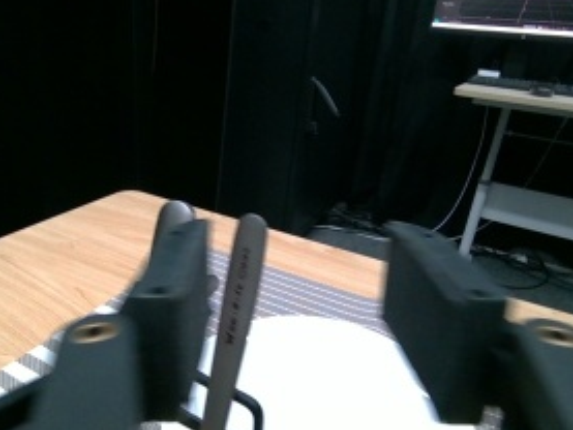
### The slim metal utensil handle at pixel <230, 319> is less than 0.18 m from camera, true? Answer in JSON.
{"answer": true}

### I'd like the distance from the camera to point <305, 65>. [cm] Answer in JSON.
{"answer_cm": 147.0}

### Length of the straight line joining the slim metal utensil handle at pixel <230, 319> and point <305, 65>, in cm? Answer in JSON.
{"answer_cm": 145.3}

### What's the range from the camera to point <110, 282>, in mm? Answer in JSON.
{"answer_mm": 441}

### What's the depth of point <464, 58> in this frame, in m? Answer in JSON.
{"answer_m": 1.833}

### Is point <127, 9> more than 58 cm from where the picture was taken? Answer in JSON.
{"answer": true}

